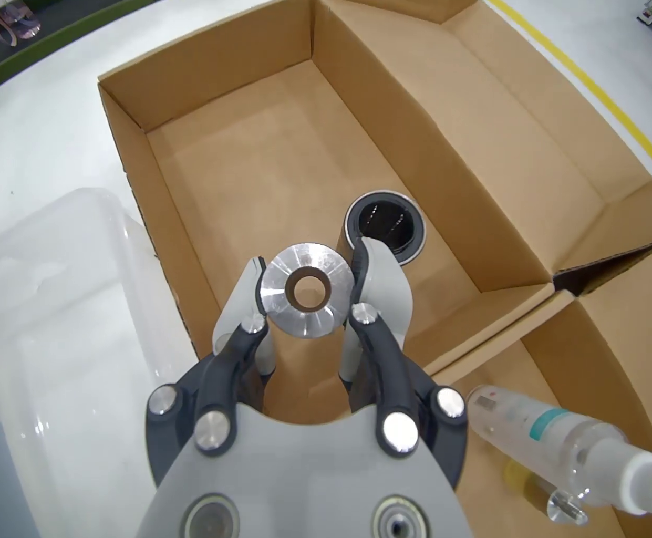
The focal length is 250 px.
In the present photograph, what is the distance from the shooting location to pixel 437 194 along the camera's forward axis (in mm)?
206

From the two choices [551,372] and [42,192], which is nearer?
[551,372]

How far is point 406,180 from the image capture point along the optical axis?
23.2 cm

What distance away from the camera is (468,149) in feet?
0.577

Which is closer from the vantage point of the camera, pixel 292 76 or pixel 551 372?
pixel 551 372

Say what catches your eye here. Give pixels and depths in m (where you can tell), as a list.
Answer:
- bottle [556,438]: 0.120 m
- silver metal bushing [306,290]
- dark cylindrical bearing sleeve [386,228]: 0.175 m

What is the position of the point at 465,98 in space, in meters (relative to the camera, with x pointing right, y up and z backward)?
(0.121, 0.149, -0.210)

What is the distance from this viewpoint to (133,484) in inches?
7.30

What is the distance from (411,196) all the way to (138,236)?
0.716 ft

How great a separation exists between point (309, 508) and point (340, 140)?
0.869 feet

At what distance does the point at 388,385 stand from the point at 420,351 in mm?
113

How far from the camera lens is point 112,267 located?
198 millimetres

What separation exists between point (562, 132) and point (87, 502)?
58.4cm

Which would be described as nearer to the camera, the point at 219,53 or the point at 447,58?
the point at 219,53

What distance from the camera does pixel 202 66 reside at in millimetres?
218

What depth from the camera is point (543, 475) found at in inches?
4.98

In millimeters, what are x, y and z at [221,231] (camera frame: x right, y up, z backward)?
(-97, 33, -224)

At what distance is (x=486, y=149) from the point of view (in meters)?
0.183
